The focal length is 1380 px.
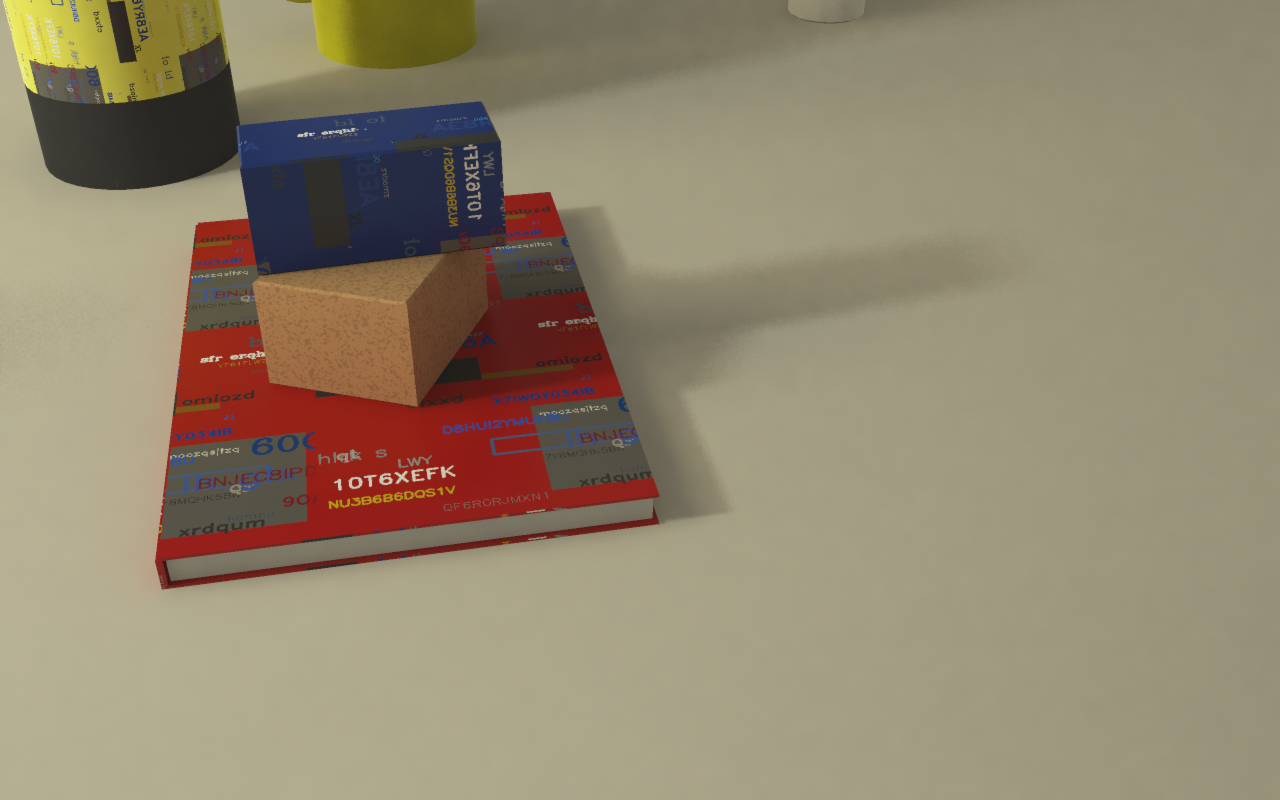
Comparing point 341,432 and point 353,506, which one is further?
point 341,432

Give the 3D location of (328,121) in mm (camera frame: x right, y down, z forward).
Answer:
(-101, -90, 447)

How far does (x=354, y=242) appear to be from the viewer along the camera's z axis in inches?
17.38

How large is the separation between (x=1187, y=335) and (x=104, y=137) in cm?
44.9

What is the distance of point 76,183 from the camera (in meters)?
0.610

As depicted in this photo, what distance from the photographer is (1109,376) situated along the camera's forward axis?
485 mm

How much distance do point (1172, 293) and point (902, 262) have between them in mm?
103

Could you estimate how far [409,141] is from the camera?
43.4 cm

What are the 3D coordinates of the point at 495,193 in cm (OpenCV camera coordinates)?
(-4.7, -6.7, 44.5)

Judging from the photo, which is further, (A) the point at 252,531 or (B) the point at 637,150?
(B) the point at 637,150

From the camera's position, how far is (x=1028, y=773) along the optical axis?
0.338 metres

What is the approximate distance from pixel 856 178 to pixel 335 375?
27.5cm

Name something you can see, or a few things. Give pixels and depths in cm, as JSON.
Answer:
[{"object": "book", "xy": [388, 467], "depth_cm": 42.1}]

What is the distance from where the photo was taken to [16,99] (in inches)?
27.30

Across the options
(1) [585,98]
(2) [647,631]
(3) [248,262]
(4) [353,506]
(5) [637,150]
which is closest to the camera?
(2) [647,631]

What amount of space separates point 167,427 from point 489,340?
11.1 centimetres

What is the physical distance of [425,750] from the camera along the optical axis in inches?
13.52

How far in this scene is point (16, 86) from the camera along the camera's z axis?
0.708m
